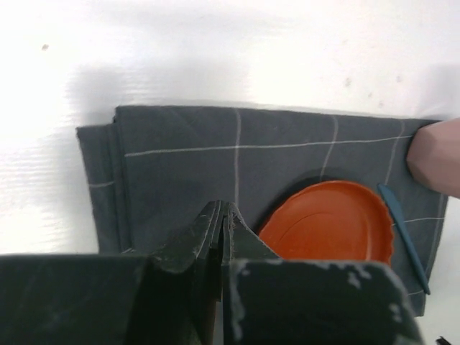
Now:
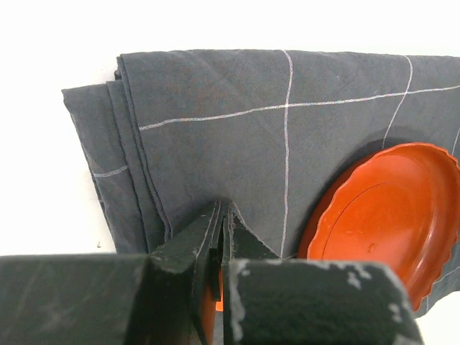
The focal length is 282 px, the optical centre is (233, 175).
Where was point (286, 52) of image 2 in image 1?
[236, 109]
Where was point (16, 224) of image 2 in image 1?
[38, 230]
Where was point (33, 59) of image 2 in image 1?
[58, 118]
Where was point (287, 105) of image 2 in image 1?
[237, 146]
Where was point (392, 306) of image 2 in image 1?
on the gripper
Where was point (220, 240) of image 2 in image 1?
on the gripper
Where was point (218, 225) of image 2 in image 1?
on the gripper
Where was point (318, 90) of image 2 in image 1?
[261, 133]
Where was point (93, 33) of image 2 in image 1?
[98, 100]
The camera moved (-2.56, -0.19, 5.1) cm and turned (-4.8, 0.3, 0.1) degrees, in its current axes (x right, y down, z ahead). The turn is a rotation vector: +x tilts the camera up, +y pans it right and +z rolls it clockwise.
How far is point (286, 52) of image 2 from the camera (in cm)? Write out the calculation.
Same point in image 1: (236, 109)
Lens distortion: small
Corrected for the turn = (236, 109) rotated by (4.8, -0.3, -0.1) degrees = (234, 84)
Shift in x = 234 − 286 = -52 px
Pixels from centre = 234 − 233 = 1 px
Depth = (focal length × move right − pixels from centre × move ahead) / shift = (282 × (-2.56) − 1 × 5.1) / (-52) = (-721.92 − 5.1) / (-52) = -727.02 / (-52) = 14.0 cm
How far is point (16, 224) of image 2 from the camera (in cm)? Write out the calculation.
Same point in image 1: (38, 230)
Lens distortion: small
Corrected for the turn = (38, 230) rotated by (4.8, -0.3, -0.1) degrees = (38, 206)
Shift in x = 38 − 16 = 22 px
Pixels from centre = 38 − 233 = -195 px
Depth = (focal length × move right − pixels from centre × move ahead) / shift = (282 × (-2.56) − (-195) × 5.1) / 22 = (-721.92 − (-994.5)) / 22 = 272.58 / 22 = 12.4 cm
